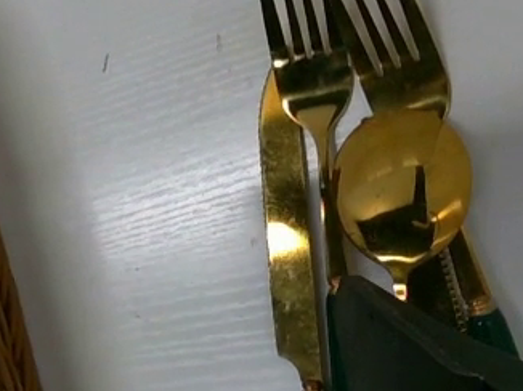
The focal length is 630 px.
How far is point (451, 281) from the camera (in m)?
0.184
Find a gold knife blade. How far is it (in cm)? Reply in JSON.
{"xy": [281, 138], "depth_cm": 20.7}
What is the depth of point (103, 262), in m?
0.248
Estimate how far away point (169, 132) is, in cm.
22.8
